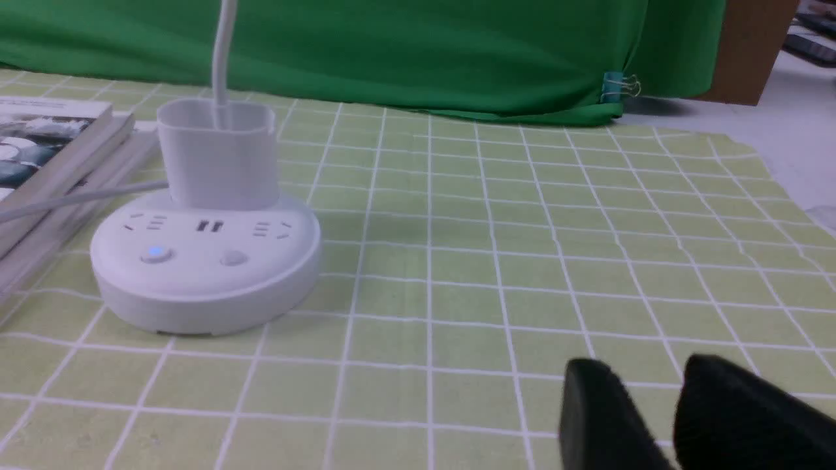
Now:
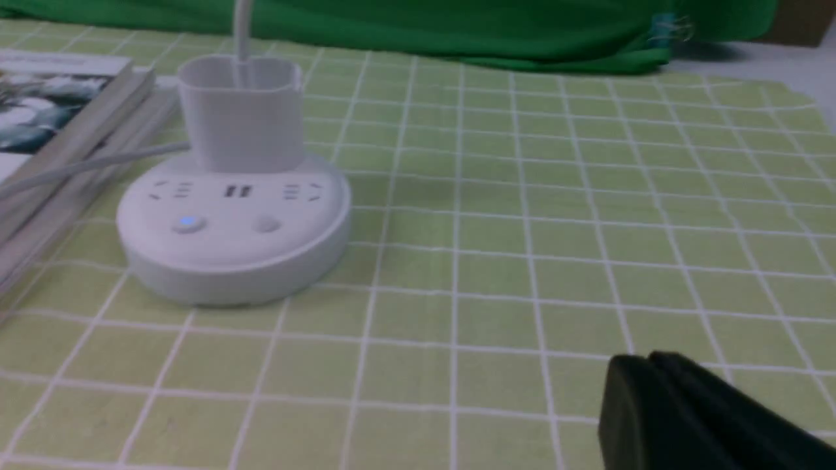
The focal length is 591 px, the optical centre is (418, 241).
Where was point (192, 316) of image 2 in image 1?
[173, 340]
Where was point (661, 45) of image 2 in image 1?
[613, 100]
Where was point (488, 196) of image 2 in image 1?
[458, 233]
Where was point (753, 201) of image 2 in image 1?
[704, 238]
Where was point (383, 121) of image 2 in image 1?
[357, 165]
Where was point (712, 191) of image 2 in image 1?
[667, 229]
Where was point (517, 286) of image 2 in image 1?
[489, 314]
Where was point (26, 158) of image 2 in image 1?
[8, 191]
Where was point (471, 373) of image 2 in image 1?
[447, 392]
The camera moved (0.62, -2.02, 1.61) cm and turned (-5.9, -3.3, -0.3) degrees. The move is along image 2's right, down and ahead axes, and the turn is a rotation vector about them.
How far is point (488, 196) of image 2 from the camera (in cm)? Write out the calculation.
Same point in image 1: (458, 233)
Lens distortion: small
Without the rotation = (458, 233) rotated by (5.9, 3.3, 0.3) degrees = (493, 172)
Disparity in y = 172 − 196 = -24 px
Pixels from centre = 172 − 241 = -69 px
Depth = (focal length × move down − pixels from centre × move ahead) ÷ disparity = (591 × (-2.02) − (-69) × 1.61) ÷ (-24) = (-1193.82 − (-111.09)) ÷ (-24) = -1082.73 ÷ (-24) = 45.1 cm
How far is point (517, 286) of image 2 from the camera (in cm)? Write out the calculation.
Same point in image 1: (489, 314)
Lens distortion: small
Without the rotation = (489, 314) rotated by (5.9, 3.3, 0.3) degrees = (523, 254)
Disparity in y = 254 − 286 = -32 px
Pixels from centre = 254 − 241 = 13 px
Depth = (focal length × move down − pixels from centre × move ahead) ÷ disparity = (591 × (-2.02) − 13 × 1.61) ÷ (-32) = (-1193.82 − 20.93) ÷ (-32) = -1214.75 ÷ (-32) = 38.0 cm
